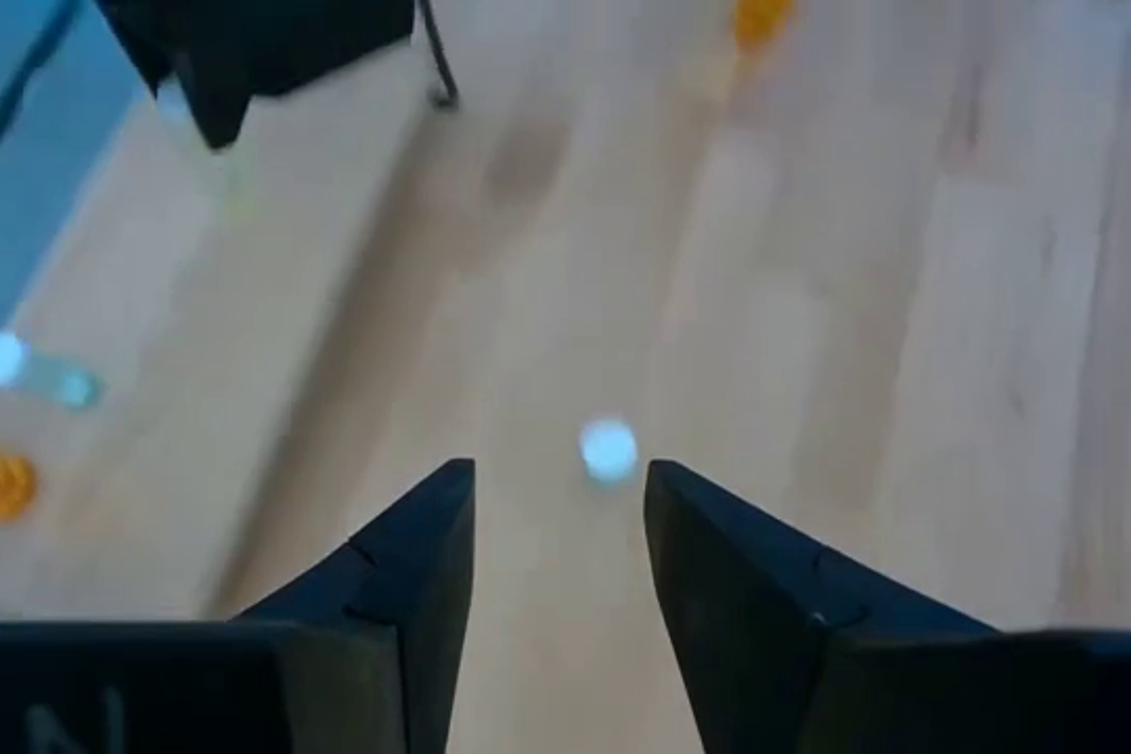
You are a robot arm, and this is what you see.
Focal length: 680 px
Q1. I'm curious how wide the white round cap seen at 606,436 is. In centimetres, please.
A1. 2.7 cm.

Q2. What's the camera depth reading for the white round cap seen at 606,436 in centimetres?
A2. 34.1 cm.

